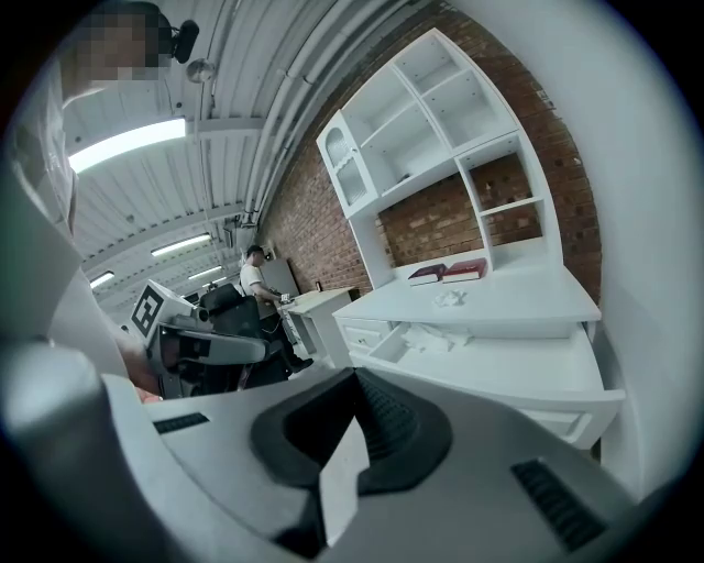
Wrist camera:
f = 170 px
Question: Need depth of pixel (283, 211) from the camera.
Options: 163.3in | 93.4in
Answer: 93.4in

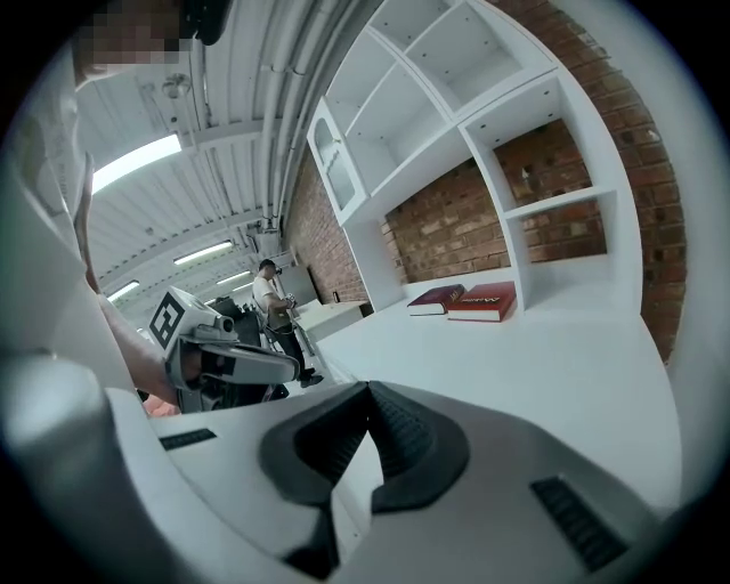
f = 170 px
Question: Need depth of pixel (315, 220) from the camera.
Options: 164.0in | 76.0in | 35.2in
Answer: 76.0in

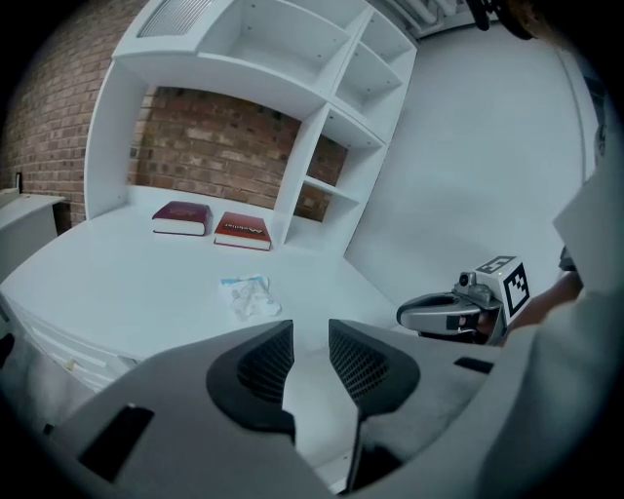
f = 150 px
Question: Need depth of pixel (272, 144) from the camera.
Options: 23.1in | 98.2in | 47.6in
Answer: 23.1in

